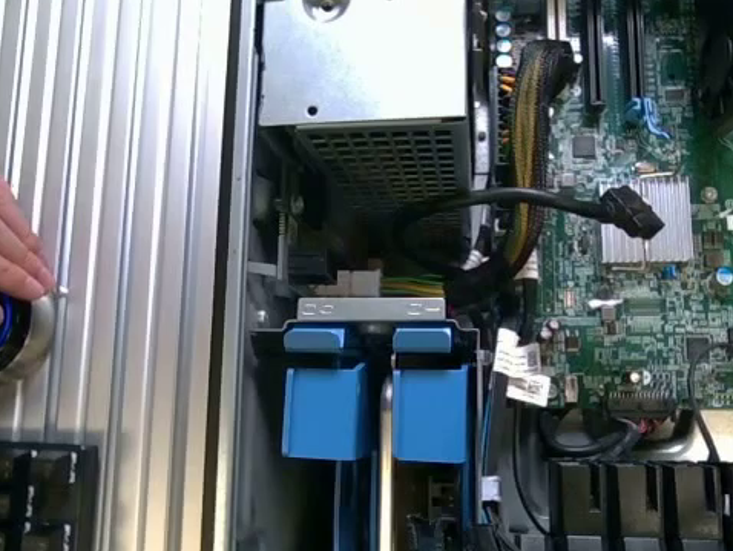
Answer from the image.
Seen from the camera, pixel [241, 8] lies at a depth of 192 mm.
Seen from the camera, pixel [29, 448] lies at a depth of 336 mm.
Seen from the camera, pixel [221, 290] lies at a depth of 176 mm.
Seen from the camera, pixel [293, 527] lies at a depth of 214 mm.
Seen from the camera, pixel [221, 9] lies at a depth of 402 mm.
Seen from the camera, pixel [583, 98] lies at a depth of 322 mm.
